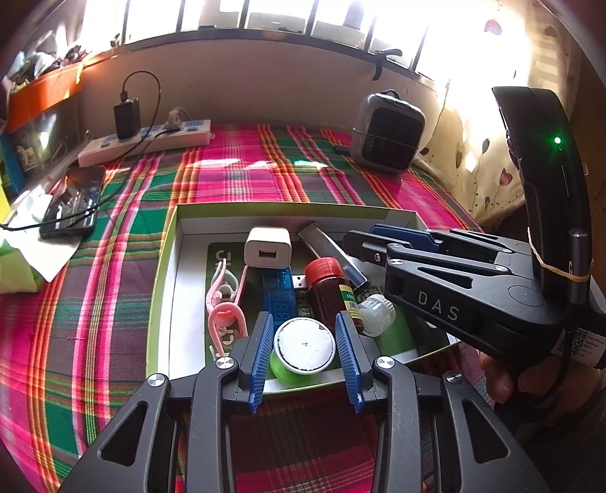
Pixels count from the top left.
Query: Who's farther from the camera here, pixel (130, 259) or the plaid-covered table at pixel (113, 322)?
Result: pixel (130, 259)
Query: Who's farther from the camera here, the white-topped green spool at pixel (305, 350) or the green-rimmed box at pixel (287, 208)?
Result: green-rimmed box
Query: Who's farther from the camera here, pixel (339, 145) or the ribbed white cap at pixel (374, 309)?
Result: pixel (339, 145)
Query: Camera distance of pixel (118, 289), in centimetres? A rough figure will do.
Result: 15
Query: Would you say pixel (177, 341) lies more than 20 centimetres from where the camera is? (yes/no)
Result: No.
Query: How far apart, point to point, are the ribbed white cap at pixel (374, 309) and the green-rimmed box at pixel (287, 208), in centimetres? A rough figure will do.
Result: 11
